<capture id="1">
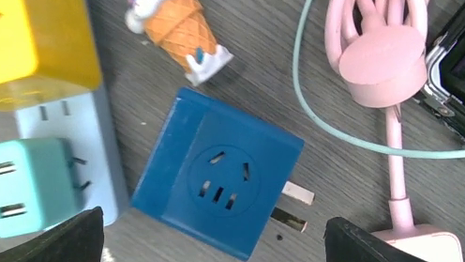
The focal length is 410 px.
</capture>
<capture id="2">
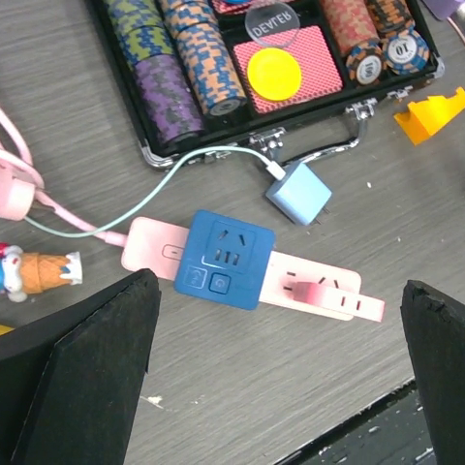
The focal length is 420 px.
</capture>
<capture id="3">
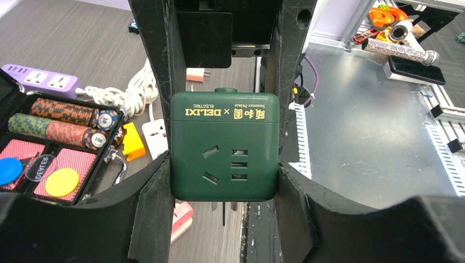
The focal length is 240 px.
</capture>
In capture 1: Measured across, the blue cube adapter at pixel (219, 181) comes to 57 millimetres.
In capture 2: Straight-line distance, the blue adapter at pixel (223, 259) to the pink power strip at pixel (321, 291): 75 millimetres.
